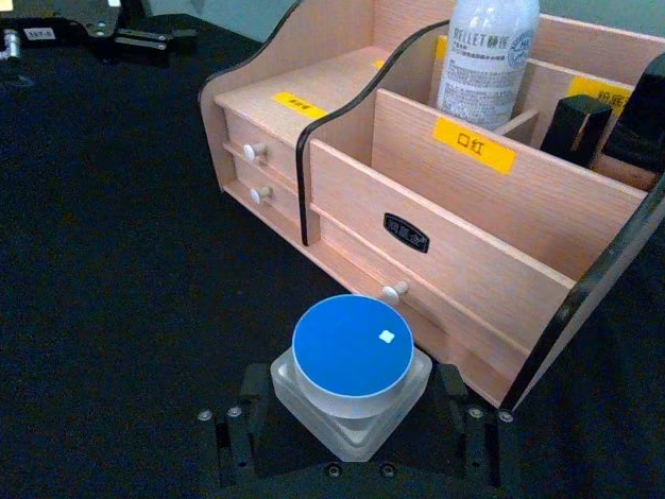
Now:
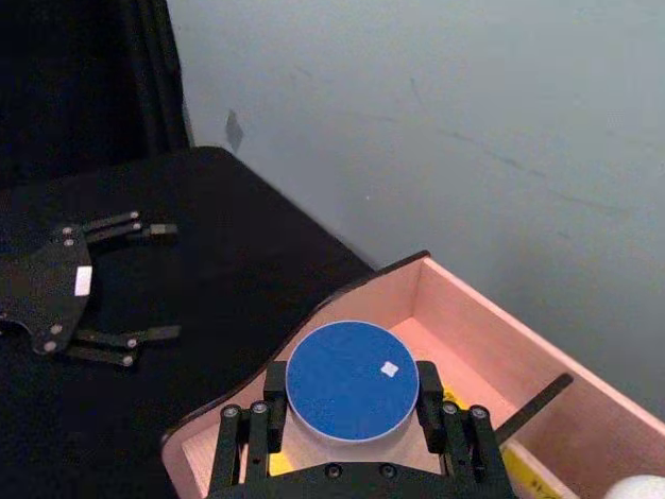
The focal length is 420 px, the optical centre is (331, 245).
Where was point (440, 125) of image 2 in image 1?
out of view
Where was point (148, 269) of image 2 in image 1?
[141, 85]
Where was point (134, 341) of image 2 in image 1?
[163, 37]
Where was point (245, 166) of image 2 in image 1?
[211, 23]
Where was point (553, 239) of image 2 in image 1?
out of view
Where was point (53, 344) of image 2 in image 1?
[102, 33]
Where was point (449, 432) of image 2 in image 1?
on the gripper
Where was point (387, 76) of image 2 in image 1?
out of view
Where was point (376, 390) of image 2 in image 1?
moved
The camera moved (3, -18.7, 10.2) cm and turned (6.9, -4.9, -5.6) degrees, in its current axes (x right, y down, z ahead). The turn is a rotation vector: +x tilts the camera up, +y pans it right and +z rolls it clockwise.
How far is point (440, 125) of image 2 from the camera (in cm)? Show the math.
Match in image 1: out of view, so can't triangulate
Depth by eye ≈ 34.3 cm
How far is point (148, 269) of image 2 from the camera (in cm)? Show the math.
Match in image 1: (141, 85)
Lens distortion: small
With the camera's turn undone = (141, 85) rotated by (-6.9, 4.9, 5.6) degrees = (202, 130)
Parallax in y = 130 - 269 = -139 px
Pixels from centre = 130 - 245 = -115 px
Depth = (focal length * move down - pixels from centre * move ahead) / parallax = (420 * (-18.7) - (-115) * 10.2) / (-139) = (-7854 - (-1173)) / (-139) = -6681 / (-139) = 48.1 cm
